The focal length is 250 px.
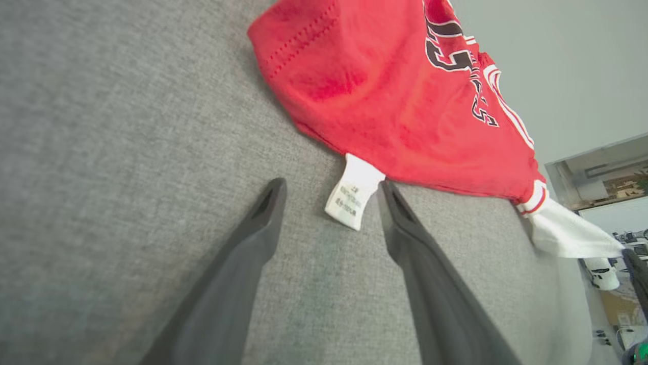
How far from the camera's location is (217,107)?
85 millimetres

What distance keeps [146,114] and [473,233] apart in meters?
0.197

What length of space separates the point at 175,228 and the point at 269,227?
0.027m

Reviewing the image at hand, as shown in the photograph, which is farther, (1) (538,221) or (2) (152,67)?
(1) (538,221)

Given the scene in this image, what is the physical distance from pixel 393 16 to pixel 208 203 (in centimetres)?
16.0

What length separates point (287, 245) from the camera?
0.091 metres

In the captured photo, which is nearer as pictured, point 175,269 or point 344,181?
point 175,269

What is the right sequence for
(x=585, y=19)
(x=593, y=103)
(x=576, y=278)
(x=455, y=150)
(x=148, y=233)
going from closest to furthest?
(x=148, y=233) → (x=455, y=150) → (x=576, y=278) → (x=585, y=19) → (x=593, y=103)

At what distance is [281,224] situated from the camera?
91 millimetres

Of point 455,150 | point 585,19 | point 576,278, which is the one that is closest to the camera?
point 455,150

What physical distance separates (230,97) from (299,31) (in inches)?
1.39

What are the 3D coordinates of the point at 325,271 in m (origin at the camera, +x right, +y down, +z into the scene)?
(0.001, 0.035, 0.098)

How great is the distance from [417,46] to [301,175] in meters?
0.126

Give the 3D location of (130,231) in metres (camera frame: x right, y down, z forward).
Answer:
(-0.051, 0.013, 0.065)

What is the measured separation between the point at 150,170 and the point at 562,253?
0.347 metres

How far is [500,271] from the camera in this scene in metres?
0.189

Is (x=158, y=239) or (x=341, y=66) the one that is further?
(x=341, y=66)

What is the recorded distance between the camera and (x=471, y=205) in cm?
18.4

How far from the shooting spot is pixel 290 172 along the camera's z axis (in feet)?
0.320

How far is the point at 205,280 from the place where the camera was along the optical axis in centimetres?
6.3

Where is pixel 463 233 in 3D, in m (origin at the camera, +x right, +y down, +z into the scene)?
(0.093, 0.034, 0.166)

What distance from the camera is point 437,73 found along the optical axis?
0.617 ft

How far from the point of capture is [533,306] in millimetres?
221
